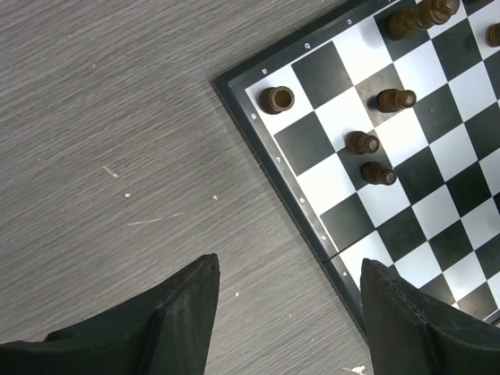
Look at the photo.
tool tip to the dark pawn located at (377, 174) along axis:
10.3 cm
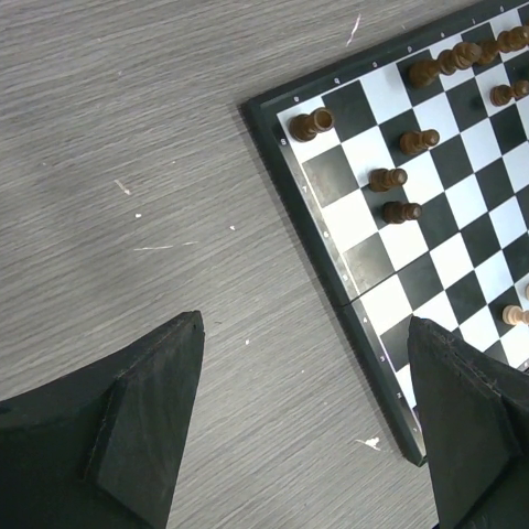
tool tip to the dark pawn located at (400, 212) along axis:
14.6 cm
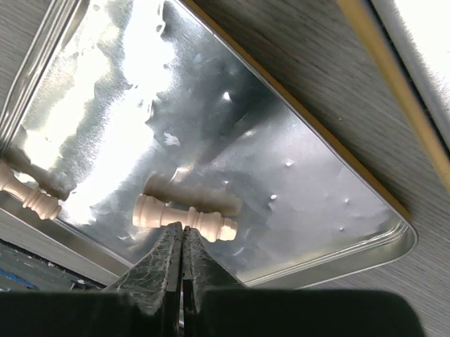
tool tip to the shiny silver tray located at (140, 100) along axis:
4.4 cm
